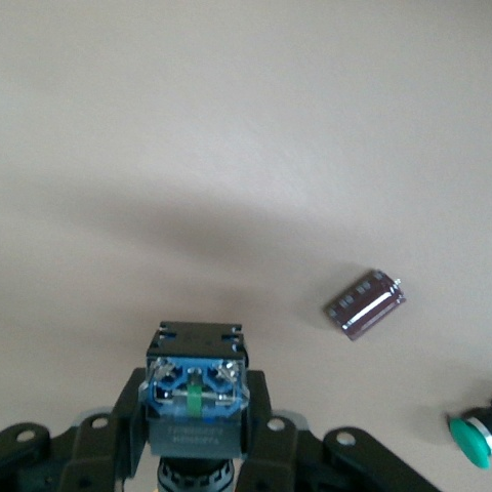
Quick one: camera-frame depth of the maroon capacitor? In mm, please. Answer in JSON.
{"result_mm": 287}
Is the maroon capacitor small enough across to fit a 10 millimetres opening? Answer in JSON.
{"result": false}
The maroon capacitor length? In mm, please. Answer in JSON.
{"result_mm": 51}
